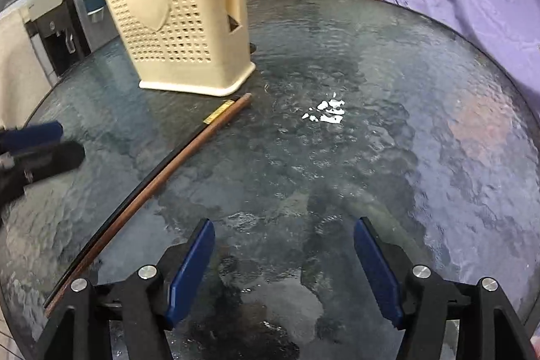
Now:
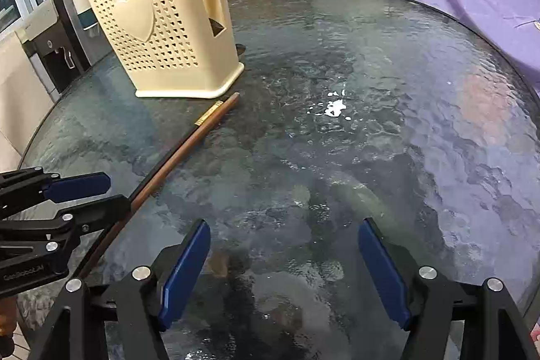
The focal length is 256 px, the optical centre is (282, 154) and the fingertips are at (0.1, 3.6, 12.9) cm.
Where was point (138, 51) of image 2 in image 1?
[147, 40]
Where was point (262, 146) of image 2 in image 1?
[272, 150]
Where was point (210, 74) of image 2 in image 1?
[222, 72]
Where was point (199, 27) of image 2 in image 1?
[216, 22]
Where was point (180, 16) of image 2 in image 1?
[198, 8]
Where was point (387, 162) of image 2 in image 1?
[395, 175]
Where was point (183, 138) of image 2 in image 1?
[191, 135]
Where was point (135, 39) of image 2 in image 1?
[146, 27]
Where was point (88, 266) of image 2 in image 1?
[82, 264]
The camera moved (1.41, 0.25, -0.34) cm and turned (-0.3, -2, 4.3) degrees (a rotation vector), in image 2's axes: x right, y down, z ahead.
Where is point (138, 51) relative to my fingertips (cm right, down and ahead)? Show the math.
In image 1: (147, 40)
Lens distortion: too large to triangulate
Depth: about 21.8 cm
Right of the camera: about -15.0 cm
Down from the camera: about -10.7 cm
Offset = (right, down, depth) - fingertips = (-15.0, -10.7, 21.8) - (0.1, 3.6, 12.9) = (-15.1, -14.3, 8.9) cm
Would closing now pinch that exact spot? no
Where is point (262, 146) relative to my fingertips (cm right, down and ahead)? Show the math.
In image 1: (272, 150)
Lens distortion: small
Without the rotation = (272, 150) rotated by (0.3, 2, -4.3) degrees = (281, 149)
Parallax in x = 281 - 262 = 19 px
Pixels from centre = 281 - 282 = -1 px
Depth = (focal length * move right - pixels from centre * move ahead) / parallax = (256 * 1.41 - (-1) * (-0.34)) / 19 = (360.96 - 0.34) / 19 = 360.62 / 19 = 19.0 cm
Right of the camera = (x - centre x) * depth / focal length = (262 - 282) * 19.0 / 256 = -1.5 cm
Down from the camera = (y - centre y) * depth / focal length = (146 - 154) * 19.0 / 256 = -0.6 cm
Offset = (right, down, depth) - fingertips = (-1.5, -0.6, 19.0) - (0.1, 3.6, 12.9) = (-1.6, -4.2, 6.1) cm
Would closing now pinch that exact spot? no
